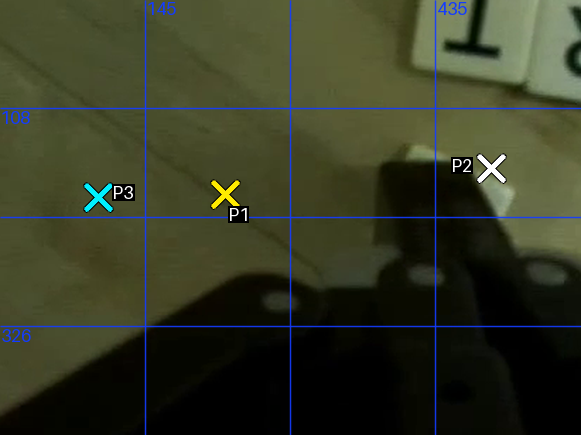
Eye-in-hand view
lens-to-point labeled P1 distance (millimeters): 187
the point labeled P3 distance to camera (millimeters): 192
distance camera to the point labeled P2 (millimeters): 178
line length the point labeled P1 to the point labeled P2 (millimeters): 47
